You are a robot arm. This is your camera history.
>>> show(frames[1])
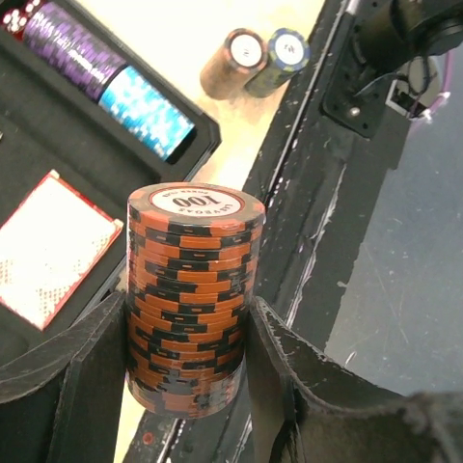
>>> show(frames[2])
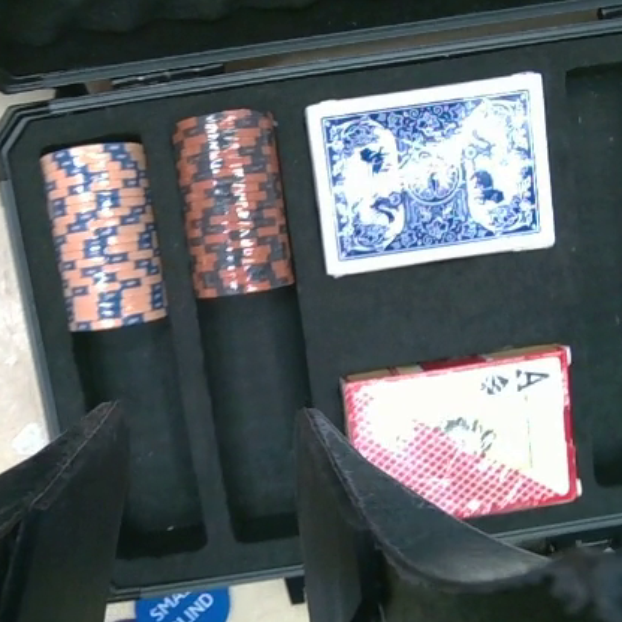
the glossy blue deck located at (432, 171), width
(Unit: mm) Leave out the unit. 90
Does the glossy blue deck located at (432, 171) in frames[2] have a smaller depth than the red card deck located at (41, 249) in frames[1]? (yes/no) yes
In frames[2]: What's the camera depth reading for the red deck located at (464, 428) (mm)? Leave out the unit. 258
